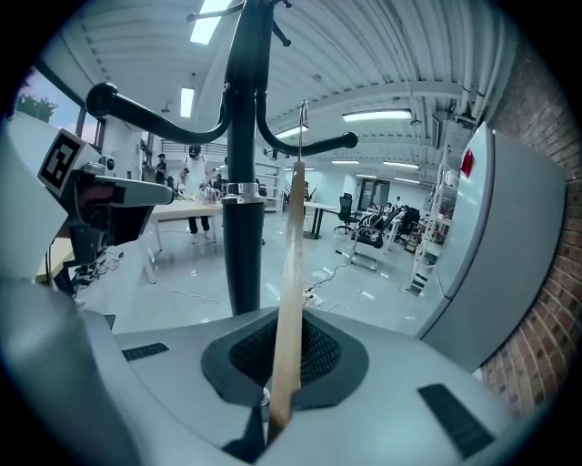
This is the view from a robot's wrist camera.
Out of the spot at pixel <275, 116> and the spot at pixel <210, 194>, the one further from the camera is the spot at pixel <275, 116>.
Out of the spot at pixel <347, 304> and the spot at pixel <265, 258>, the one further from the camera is the spot at pixel <265, 258>.
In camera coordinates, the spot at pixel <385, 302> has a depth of 4.3 ft.
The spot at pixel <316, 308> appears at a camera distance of 4.0 ft.
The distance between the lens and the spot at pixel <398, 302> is 4.3 ft.
